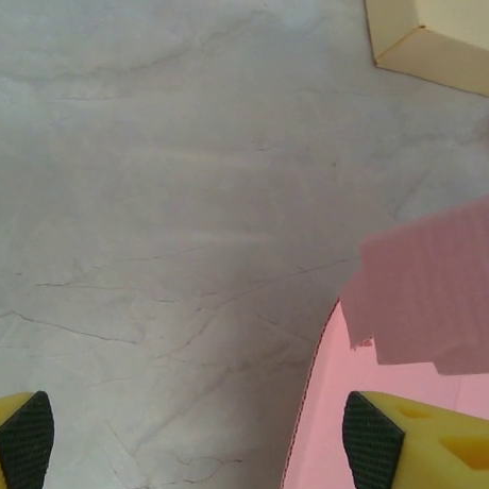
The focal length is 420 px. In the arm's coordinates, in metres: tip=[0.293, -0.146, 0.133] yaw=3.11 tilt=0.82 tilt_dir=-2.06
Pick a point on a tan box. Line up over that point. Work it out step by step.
Tan box: pixel (477, 47)
Going straight down, the gripper lands at: (90, 389)
Gap right in the image ≈ 0.264 m
Gap up in the image ≈ 0.240 m
Image right, in the arm's axes = (cos(yaw), sin(yaw)) = (cos(3.11), sin(3.11)) = (-1.000, 0.032)
Image up, in the arm's axes = (-sin(yaw), cos(yaw)) = (-0.032, -1.000)
Move = gap right × image right + gap up × image up = 0.264 × (-1.000, 0.032) + 0.240 × (-0.032, -1.000) = (-0.272, -0.232) m
New position = tip + move = (0.293, -0.146) + (-0.272, -0.232) = (0.021, -0.378) m
Length of the move = √((-0.272)² + (-0.232)²) = 0.358 m
Already lined up (within 0.02 m)? 0.358 ≥ 0.02, so no
